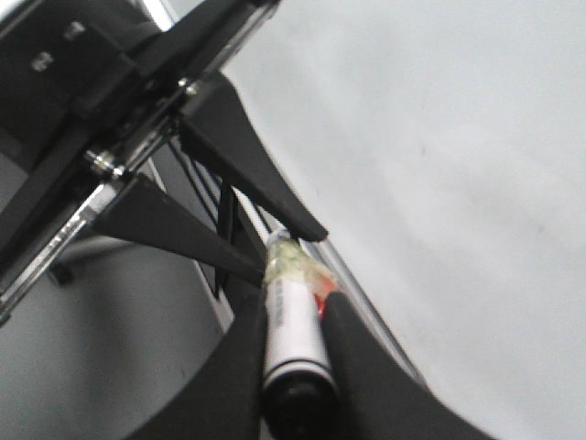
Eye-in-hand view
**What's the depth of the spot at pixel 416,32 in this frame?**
The depth is 9.0 inches.

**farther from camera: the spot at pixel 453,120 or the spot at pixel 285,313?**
The more distant is the spot at pixel 453,120.

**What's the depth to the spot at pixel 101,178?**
6.5 inches from the camera.

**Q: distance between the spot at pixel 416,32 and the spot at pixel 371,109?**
Close to 2.0 inches.

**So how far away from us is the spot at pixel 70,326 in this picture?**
I'd say 41.7 inches.

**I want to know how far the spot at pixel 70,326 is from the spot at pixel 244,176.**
About 41.9 inches.

